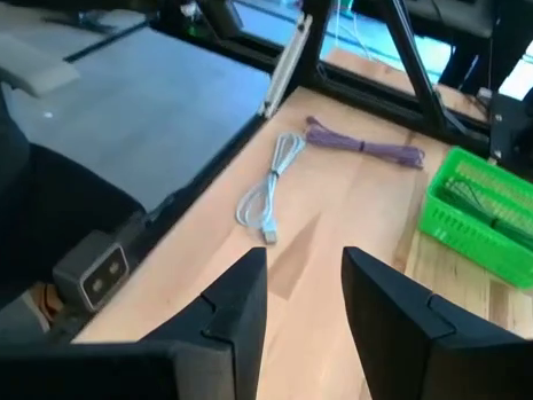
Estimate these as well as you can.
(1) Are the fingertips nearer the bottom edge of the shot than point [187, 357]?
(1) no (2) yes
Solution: 1
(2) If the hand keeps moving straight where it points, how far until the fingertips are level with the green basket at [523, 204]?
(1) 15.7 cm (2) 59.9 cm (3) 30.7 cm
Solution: 3
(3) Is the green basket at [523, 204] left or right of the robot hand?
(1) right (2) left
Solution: 1
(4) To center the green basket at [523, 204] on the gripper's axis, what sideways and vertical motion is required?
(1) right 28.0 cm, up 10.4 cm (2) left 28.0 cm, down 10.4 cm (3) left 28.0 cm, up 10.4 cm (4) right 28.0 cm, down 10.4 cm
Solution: 4
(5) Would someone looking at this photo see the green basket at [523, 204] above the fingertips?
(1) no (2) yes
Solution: 2
